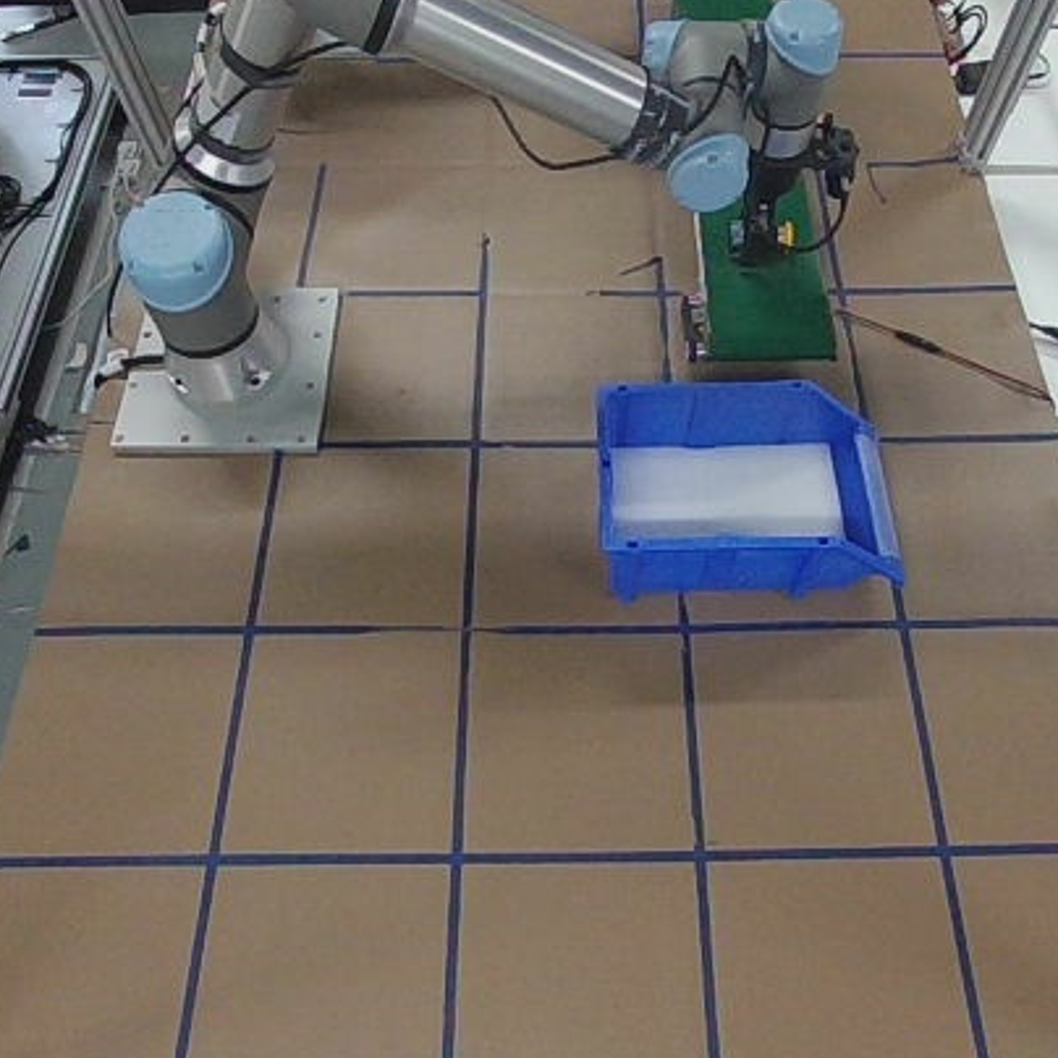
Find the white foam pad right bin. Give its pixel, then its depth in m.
(661, 491), 1.114 m
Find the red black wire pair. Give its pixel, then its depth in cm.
(923, 346), 124.4 cm
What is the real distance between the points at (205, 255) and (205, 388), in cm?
19.8
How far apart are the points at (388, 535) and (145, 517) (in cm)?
28.8
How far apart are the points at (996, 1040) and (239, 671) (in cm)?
81.4
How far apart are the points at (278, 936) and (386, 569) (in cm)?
38.6
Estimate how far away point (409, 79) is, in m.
1.512
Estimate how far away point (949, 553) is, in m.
1.102
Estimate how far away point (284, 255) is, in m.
1.335
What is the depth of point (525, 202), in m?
1.383
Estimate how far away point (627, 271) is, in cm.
131.6
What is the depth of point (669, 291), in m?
1.298
